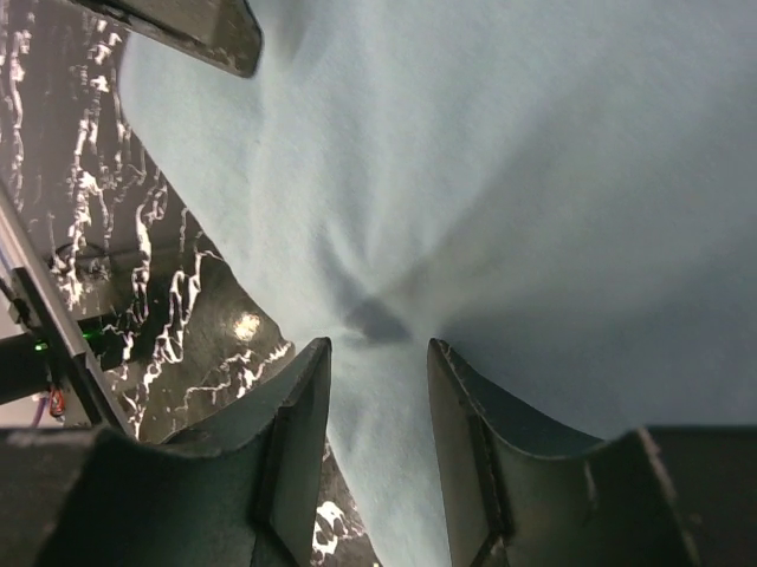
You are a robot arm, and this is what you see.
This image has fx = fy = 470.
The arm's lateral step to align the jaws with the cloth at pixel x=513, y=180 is 4.4 cm to the right.
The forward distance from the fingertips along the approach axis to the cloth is 4.1 cm.
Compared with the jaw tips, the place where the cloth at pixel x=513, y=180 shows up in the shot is higher.
